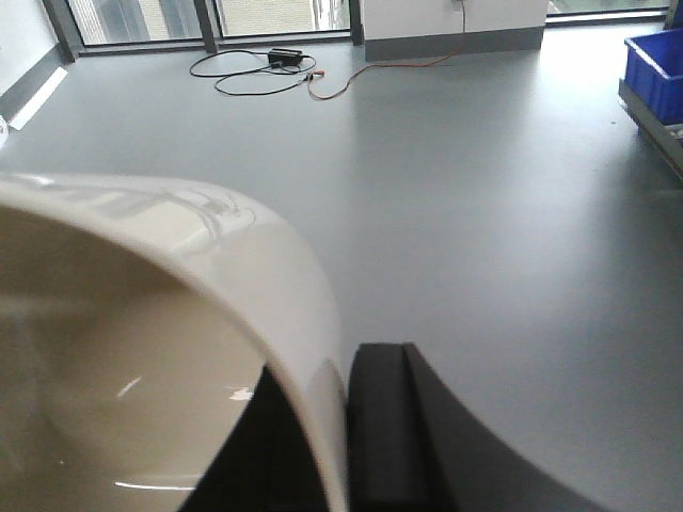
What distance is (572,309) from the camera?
137.7 cm

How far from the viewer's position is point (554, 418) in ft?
3.786

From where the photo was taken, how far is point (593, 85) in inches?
90.44

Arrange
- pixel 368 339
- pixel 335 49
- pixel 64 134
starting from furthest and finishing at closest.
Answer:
1. pixel 335 49
2. pixel 64 134
3. pixel 368 339

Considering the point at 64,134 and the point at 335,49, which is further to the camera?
the point at 335,49

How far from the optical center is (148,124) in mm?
2397

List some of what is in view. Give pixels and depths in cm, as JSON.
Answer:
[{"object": "white bin", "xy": [183, 229], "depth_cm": 10.2}, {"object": "floor", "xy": [480, 212], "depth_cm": 170.9}]

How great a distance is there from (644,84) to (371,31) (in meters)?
1.338

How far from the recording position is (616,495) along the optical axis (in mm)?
1020

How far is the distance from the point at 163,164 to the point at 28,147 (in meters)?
0.696

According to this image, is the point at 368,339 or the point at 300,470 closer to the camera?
the point at 300,470

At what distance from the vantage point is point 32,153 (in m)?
2.271

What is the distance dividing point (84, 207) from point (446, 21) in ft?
9.039

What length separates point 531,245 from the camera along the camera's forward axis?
5.161 ft

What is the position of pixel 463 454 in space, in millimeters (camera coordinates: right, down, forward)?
(19, 34, 82)

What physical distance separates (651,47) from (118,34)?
2.732 meters

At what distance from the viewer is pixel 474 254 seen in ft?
5.142

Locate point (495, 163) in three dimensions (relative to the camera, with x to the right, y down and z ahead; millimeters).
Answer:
(567, -266, 1915)
